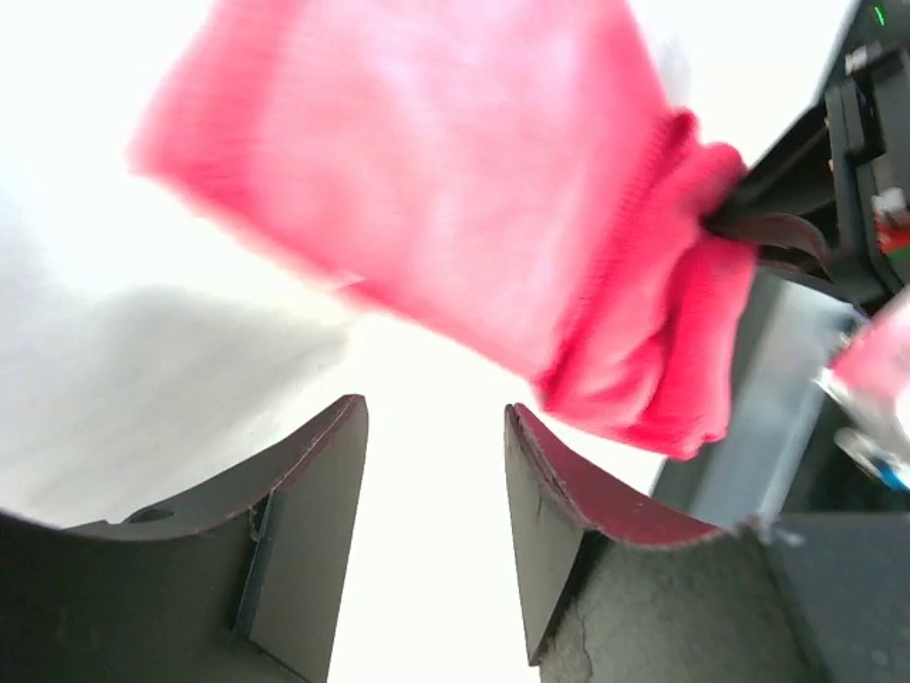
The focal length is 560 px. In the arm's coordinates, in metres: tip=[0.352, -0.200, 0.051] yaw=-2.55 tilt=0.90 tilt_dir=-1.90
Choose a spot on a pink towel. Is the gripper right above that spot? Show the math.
Pink towel: at (485, 157)
Going straight down, the gripper lands at: (348, 368)
Offset right in the image ≈ 0.057 m
Offset up in the image ≈ 0.060 m
Image right, in the arm's axes = (cos(yaw), sin(yaw)) = (cos(-2.55), sin(-2.55)) = (-0.830, -0.558)
Image up, in the arm's axes = (-sin(yaw), cos(yaw)) = (0.558, -0.830)
Move = offset right × image right + offset up × image up = 0.057 × (-0.830, -0.558) + 0.060 × (0.558, -0.830) = (-0.014, -0.082) m
Target = tip + move = (0.352, -0.200) + (-0.014, -0.082) = (0.338, -0.282) m
Length of the move = √((-0.014)² + (-0.082)²) = 0.083 m
Lined up (within 0.02 m)? 0.083 ≥ 0.02, so no
